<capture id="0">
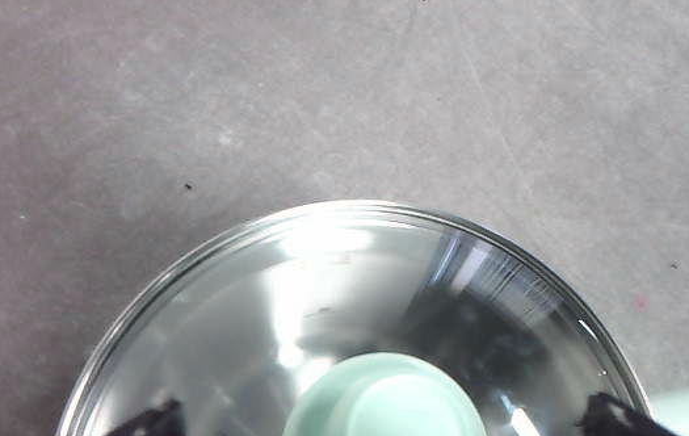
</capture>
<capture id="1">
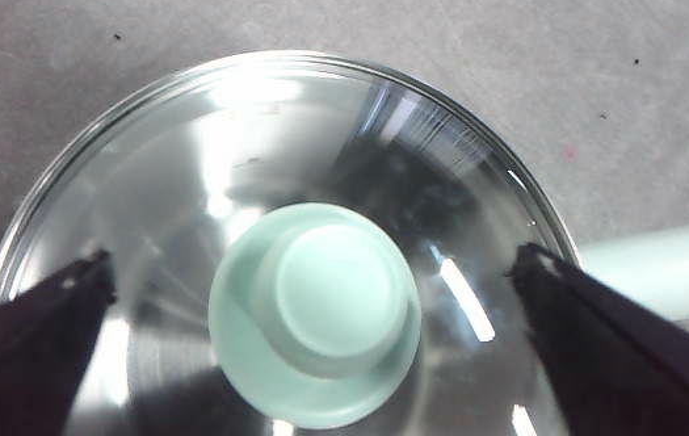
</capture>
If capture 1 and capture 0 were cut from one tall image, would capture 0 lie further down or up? up
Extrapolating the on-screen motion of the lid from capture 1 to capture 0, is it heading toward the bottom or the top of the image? the bottom
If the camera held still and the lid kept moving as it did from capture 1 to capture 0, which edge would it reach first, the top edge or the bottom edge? the bottom edge
